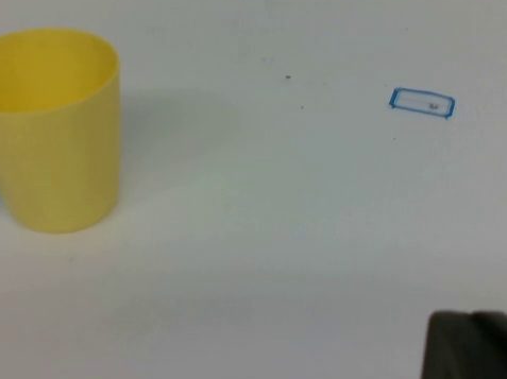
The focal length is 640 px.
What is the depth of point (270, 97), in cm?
39.6
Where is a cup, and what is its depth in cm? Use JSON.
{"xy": [40, 130], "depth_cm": 26.9}
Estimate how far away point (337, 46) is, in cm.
43.9
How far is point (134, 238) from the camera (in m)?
0.311
